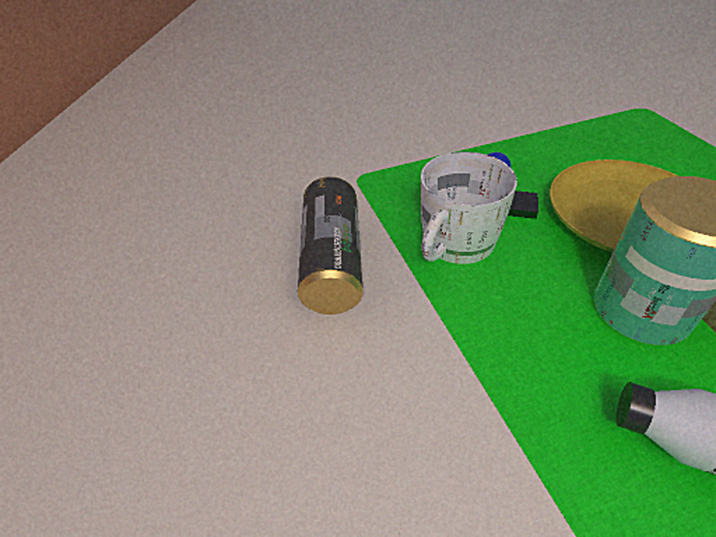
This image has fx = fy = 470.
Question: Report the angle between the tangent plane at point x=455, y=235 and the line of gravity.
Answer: 5°.

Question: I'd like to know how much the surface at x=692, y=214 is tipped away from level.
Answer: 0°.

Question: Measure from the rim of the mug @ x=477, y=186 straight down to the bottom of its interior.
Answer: 6.8 cm.

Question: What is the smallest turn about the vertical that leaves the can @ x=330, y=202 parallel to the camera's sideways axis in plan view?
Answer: 88°.

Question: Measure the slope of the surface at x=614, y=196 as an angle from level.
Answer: 0°.

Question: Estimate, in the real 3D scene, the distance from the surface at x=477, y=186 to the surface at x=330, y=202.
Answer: 14.4 cm.

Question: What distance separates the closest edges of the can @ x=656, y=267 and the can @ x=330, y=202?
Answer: 19.1 cm.

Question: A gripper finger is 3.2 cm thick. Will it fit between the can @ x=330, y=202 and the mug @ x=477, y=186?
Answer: Yes.

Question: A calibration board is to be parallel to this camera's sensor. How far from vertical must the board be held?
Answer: 45°.

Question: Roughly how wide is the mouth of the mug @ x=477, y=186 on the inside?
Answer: 7.8 cm.

